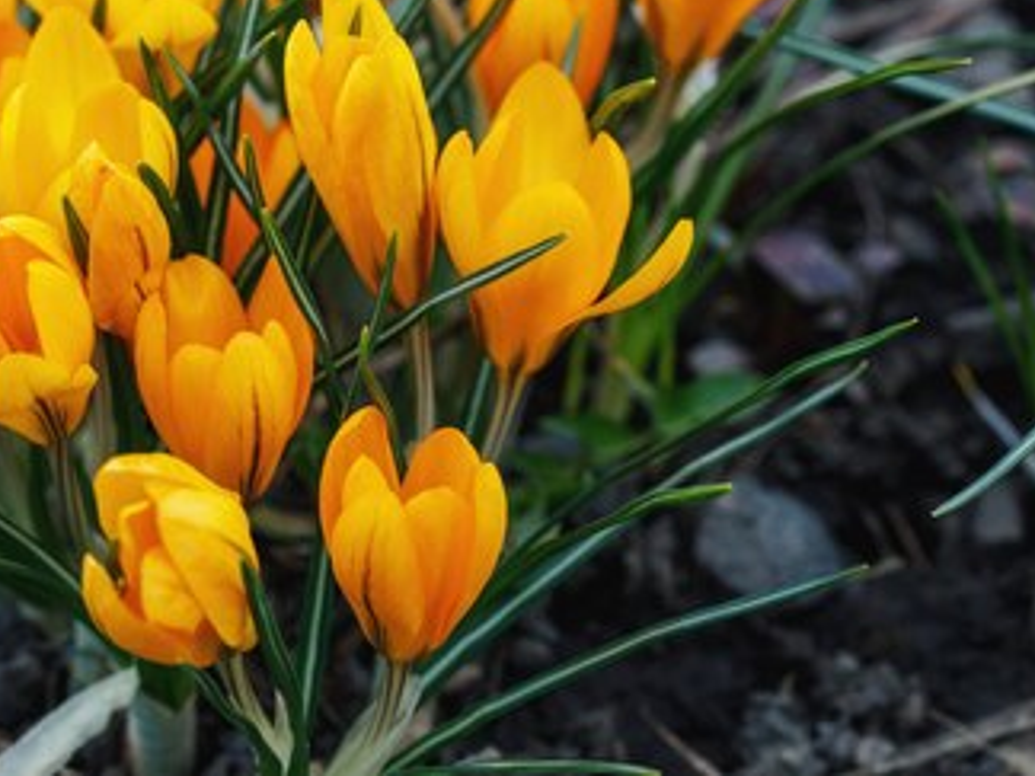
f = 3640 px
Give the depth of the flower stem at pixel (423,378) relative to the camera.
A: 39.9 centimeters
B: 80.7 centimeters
A: 39.9 centimeters

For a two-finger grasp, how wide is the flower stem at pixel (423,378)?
0.3 centimeters

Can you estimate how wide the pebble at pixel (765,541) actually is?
1.4 centimeters

